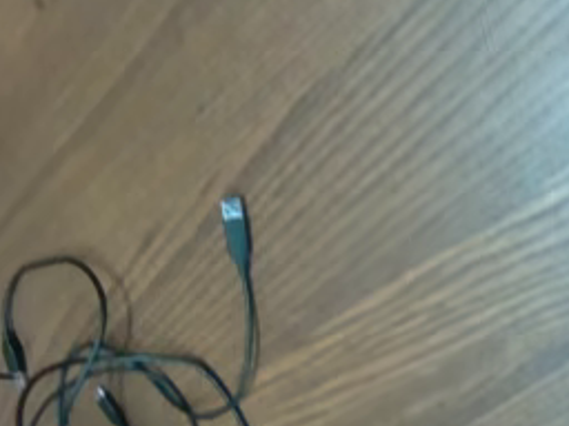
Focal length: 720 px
- How far away from the viewer does the surface at x=76, y=402 sit in inches? Answer in a sentence.
- The depth of the surface at x=76, y=402 is 23.5 inches.
- What's the camera's distance to the surface at x=178, y=43 in inches? Answer in a sentence.
- The camera sees the surface at x=178, y=43 at a depth of 18.1 inches.
- The surface at x=467, y=338 — depth in inches? Answer in a sentence.
- As far as I can tell, the surface at x=467, y=338 is 15.8 inches from the camera.
- From where this photo was taken, how far away is the surface at x=565, y=309 in inches? Answer in a sentence.
- Relative to the camera, the surface at x=565, y=309 sits at a depth of 14.5 inches.
- Tell me by how much the surface at x=207, y=38 is farther from the camera than the surface at x=514, y=67. (in inches) Answer in a sentence.
- Along the viewing axis, the surface at x=207, y=38 lies beyond the surface at x=514, y=67 by 3.8 inches.
- depth from camera for the surface at x=456, y=376
(in inches) Answer in a sentence.
- The z-distance from the camera to the surface at x=456, y=376 is 16.1 inches.
- how far the surface at x=178, y=43 from the surface at x=565, y=309
(in inches) Answer in a sentence.
- The distance of the surface at x=178, y=43 from the surface at x=565, y=309 is about 11.0 inches.
